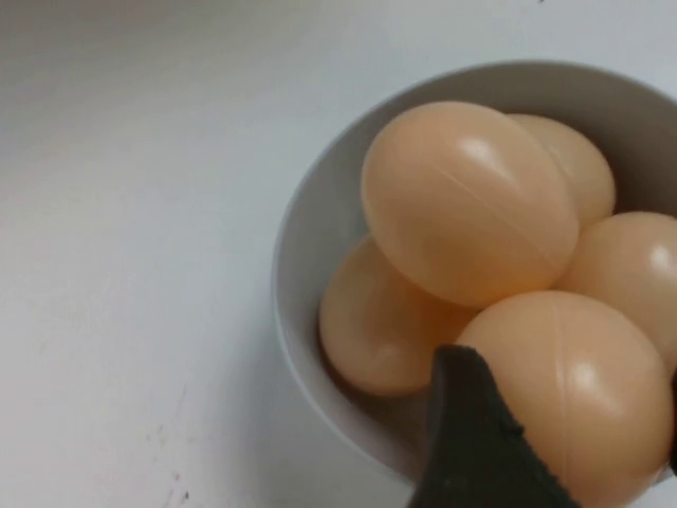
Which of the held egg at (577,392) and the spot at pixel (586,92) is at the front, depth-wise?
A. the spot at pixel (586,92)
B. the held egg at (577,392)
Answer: B
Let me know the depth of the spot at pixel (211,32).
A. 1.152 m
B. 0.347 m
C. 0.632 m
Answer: B
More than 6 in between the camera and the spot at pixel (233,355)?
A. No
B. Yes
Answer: B
